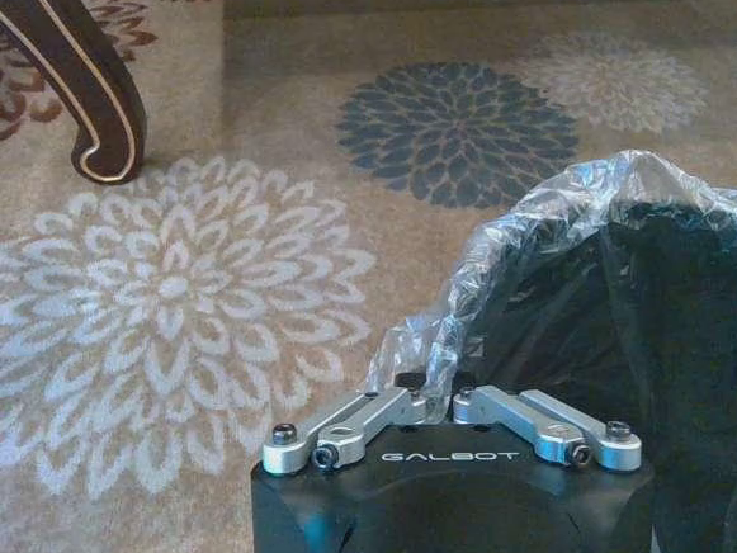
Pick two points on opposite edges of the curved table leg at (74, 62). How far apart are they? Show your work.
True size ≈ 7.6 cm
Edges: (45, 78), (109, 44)
Size in the image = √((109 - 45)² + (78 - 44)²) = 72 px
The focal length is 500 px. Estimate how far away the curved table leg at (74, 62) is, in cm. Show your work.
Distance = focal length × true size / size in the image = 500 × 7.6 / 72 = 52.8 cm
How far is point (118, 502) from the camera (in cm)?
42.5
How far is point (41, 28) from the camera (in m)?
0.504
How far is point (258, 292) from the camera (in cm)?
56.8
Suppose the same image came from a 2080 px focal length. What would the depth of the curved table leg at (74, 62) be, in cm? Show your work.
Distance = focal length × true size / size in the image = 2080 × 7.6 / 72 = 219.6 cm
